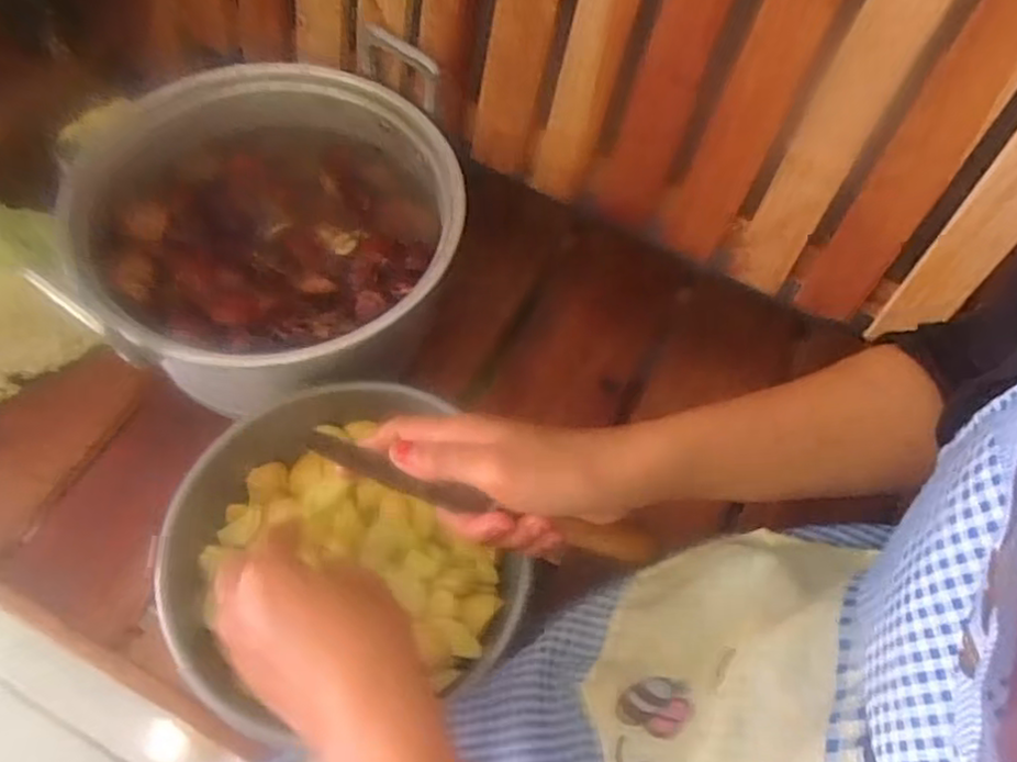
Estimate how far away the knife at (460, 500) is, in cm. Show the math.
Edges: (310, 447), (655, 553)
Real span across the line of sight ≈ 18.9 cm
Apparent span = √((655 - 310)² + (553 - 447)²) = 361 px
Focal length ≈ 750 px
Distance = focal length · real span / apparent span = 750 · 18.9 / 361 = 39.3 cm
